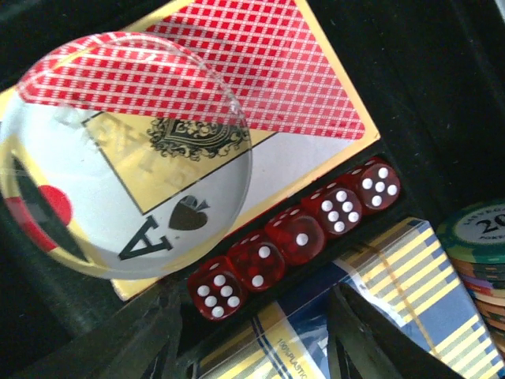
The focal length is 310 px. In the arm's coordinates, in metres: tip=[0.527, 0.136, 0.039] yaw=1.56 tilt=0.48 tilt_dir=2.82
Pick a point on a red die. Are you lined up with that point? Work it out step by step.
Red die: pixel (218, 294)
Spot straight below the gripper: (254, 288)
Offset right in the image ≈ -0.012 m
Offset up in the image ≈ -0.001 m
Image right, in the arm's axes = (cos(yaw), sin(yaw)) = (cos(1.56), sin(1.56)) = (0.011, 1.000)
Image up, in the arm's axes = (-sin(yaw), cos(yaw)) = (-1.000, 0.011)
Move = offset right * image right + offset up * image up = -0.012 * (0.011, 1.000) + (-0.001) * (-1.000, 0.011) = (0.001, -0.012) m
Target = tip + move = (0.527, 0.136) + (0.001, -0.012) = (0.528, 0.124) m
Length of the move = sqrt(0.001^2 + (-0.012)^2) = 0.012 m
Lined up (within 0.02 m)? 0.012 < 0.02, so yes
